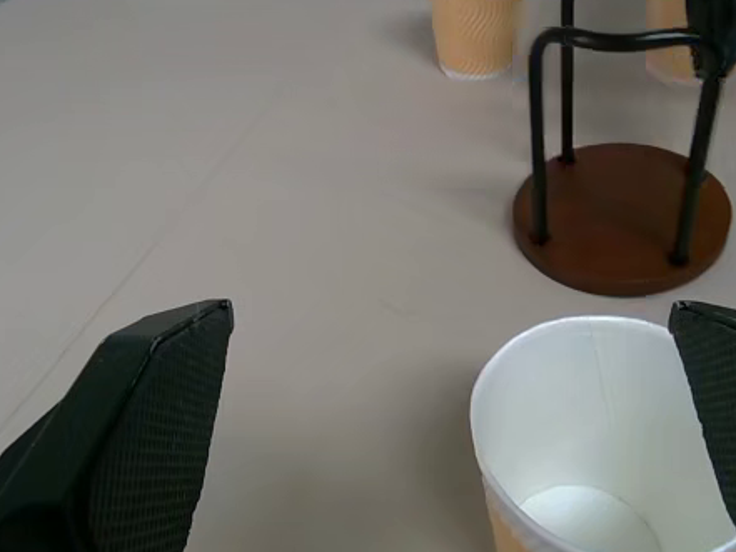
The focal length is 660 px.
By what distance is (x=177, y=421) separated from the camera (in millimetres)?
81

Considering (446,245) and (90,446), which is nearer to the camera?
(90,446)

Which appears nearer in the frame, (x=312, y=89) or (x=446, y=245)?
(x=446, y=245)

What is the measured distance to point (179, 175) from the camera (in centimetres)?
41.2

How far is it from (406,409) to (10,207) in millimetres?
295

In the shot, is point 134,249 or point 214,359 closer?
point 214,359

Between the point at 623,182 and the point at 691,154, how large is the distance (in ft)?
0.232

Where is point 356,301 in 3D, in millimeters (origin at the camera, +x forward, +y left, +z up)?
(319, 5, -12)

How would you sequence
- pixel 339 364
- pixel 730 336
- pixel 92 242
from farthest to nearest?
1. pixel 92 242
2. pixel 339 364
3. pixel 730 336

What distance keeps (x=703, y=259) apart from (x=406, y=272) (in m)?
0.136

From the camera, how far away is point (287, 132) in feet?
1.411

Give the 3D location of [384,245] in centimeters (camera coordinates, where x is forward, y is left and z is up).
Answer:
(34.1, -0.9, 1.6)

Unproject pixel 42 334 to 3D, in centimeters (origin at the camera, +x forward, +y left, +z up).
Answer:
(33.2, 16.3, -2.9)

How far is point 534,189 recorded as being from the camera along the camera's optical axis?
0.302 m

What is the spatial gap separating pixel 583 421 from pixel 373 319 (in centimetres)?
12.7

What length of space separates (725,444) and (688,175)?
8.24 inches

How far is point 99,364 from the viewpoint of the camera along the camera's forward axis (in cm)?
7.5

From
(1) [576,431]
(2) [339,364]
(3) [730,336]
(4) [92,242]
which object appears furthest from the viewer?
(4) [92,242]

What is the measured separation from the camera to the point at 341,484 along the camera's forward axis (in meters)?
0.253

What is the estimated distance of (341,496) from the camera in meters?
0.250

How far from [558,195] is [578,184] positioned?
0.046 feet

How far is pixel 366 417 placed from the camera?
273 millimetres

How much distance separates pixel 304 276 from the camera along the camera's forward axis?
0.335 metres
